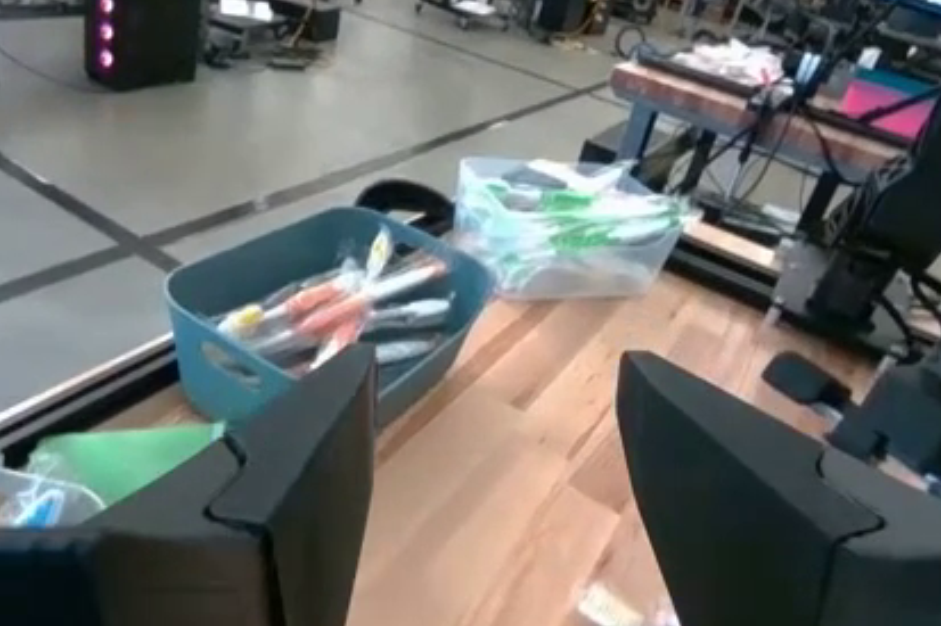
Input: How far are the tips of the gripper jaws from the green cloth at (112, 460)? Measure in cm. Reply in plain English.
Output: From the fingertips, the distance to the green cloth at (112, 460) comes to 34.1 cm.
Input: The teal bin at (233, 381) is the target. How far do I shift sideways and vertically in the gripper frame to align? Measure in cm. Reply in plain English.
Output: The sideways and vertical offset from the gripper's axis to the teal bin at (233, 381) is 12.2 cm to the left and 14.6 cm down.
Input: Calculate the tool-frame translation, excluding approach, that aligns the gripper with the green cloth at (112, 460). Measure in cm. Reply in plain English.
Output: To center the green cloth at (112, 460) on the tool axis, the gripper moves 18.0 cm to the left and 17.4 cm down.
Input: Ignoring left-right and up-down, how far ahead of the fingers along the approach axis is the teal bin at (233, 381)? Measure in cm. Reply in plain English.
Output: The teal bin at (233, 381) lies ahead of the gripper tips, along the gripper axis, by 26.8 cm.
